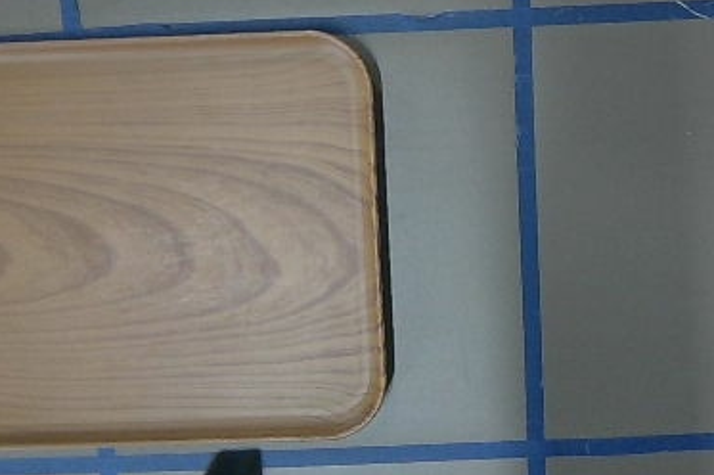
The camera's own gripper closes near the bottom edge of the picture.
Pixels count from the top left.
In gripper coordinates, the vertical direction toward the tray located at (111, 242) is down.
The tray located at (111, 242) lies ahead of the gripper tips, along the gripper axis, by 32.8 cm.
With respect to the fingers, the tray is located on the left.
